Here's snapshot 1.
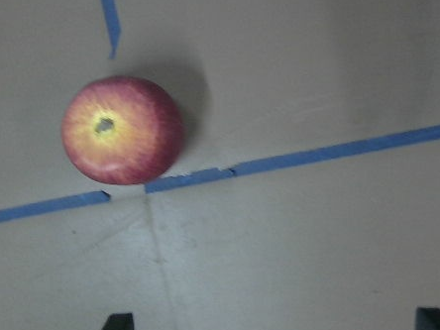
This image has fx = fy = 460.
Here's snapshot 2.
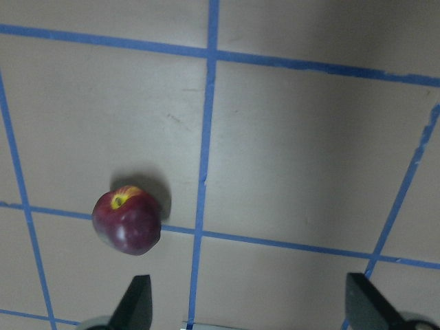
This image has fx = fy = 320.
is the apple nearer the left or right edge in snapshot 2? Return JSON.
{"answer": "left"}
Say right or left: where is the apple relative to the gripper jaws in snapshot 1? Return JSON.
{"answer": "left"}
